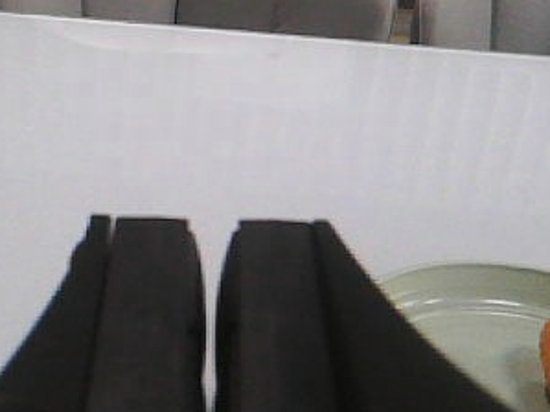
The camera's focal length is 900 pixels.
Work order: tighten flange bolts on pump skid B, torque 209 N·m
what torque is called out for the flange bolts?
The flange bolts are called out at 209 N·m.
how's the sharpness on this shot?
Soft, low detail
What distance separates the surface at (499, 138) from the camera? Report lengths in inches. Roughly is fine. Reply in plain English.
Depth: 28 inches.
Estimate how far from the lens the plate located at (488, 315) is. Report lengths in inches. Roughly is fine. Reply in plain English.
The depth is 18 inches.
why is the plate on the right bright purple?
It isn't, it's pale green
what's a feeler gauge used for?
It measures small gaps between two surfaces using thin blades of known thickness.
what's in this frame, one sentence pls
Two dark gripper fingers over a white surface, with part of a pale green plate and a bit of something orange at the right edge, and grey upholstered-looking shapes along the top.
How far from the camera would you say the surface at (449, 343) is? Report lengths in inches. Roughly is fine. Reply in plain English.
Approximately 18 inches.
